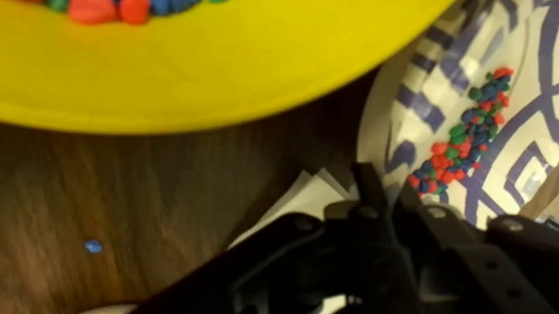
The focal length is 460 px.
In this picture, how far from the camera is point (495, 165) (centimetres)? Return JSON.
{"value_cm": 21.1}
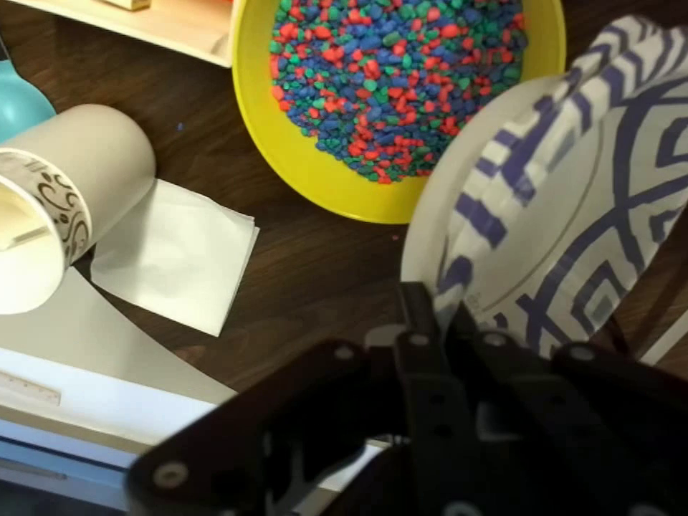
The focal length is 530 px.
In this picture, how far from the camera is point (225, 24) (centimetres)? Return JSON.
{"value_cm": 33.5}
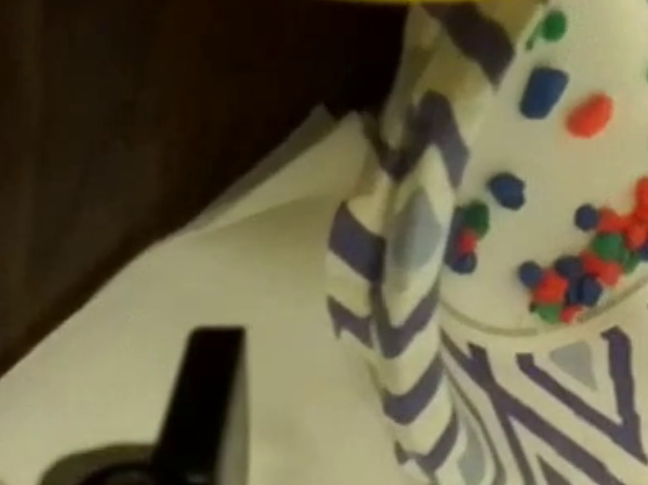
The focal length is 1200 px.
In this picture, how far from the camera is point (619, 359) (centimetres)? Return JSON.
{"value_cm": 25.1}
